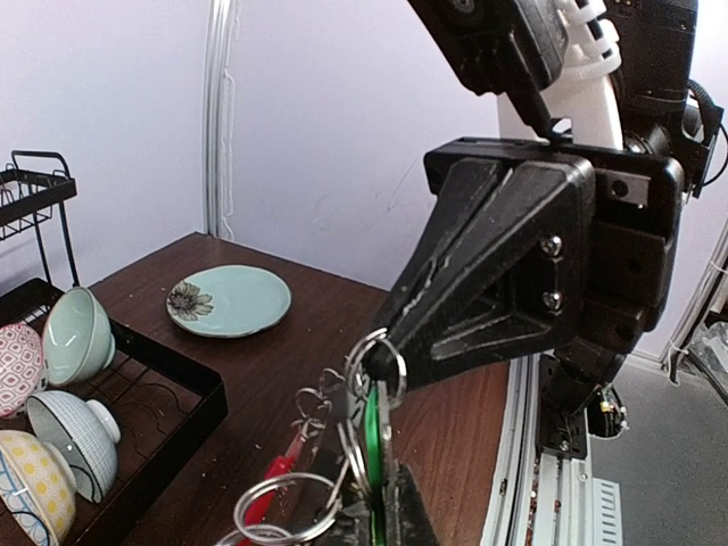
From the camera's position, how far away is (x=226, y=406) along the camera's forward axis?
0.371 m

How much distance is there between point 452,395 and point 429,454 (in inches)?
4.10

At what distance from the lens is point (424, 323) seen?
0.096 m

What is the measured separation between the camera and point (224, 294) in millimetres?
589

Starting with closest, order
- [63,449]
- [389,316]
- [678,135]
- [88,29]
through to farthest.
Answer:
[389,316] < [678,135] < [63,449] < [88,29]

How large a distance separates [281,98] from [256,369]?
0.511 metres

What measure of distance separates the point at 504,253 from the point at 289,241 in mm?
743

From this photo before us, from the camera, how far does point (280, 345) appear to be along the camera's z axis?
1.696 ft

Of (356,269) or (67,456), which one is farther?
(356,269)

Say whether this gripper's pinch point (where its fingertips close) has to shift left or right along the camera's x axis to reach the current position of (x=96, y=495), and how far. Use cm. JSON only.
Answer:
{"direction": "left", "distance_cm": 24.5}

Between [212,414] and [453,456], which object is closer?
[212,414]

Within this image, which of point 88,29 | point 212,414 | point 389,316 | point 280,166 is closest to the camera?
point 389,316

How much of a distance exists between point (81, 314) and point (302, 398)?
0.290m

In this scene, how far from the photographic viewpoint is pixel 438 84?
22.14 inches

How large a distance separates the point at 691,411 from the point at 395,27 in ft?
2.677

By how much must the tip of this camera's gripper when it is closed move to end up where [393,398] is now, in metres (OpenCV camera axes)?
(0.004, -0.022, 0.005)

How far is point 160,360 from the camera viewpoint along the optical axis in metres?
0.387

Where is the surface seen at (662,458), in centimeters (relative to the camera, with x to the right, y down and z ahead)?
(39.5, 24.0, 38.6)

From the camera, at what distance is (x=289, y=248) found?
0.811 m

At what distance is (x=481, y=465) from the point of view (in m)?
0.382

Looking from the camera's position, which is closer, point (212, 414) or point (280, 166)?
point (212, 414)

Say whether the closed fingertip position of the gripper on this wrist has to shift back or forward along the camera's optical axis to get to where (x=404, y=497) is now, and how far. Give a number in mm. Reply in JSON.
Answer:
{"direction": "back", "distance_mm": 20}

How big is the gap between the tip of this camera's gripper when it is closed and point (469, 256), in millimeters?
65

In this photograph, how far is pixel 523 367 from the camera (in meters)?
0.541

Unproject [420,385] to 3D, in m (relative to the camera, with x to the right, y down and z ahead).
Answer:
(0.013, 0.028, 0.104)

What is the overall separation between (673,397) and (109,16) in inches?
44.63

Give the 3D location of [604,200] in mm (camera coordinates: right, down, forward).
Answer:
(76, -28, 110)
